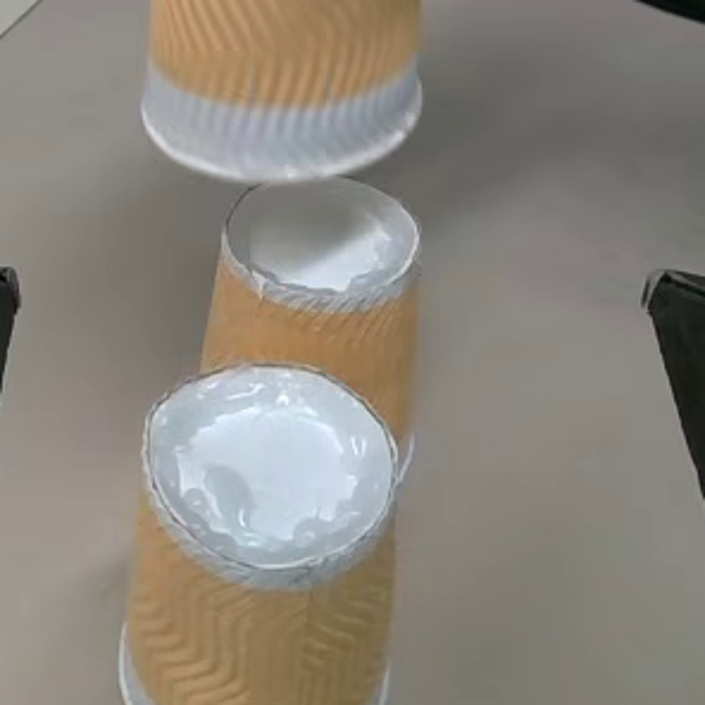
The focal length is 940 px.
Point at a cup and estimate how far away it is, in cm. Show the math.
Location: (253, 658)
Opposite edges: (133, 568), (391, 594)
Size in the image = sqrt((391 - 133)^2 + (594 - 568)^2) = 259 px
True size ≈ 5.5 cm
Distance from the camera = focal length * true size / size in the image = 940 * 5.5 / 259 = 20.0 cm
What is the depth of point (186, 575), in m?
0.182
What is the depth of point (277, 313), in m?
0.232
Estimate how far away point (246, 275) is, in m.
0.234
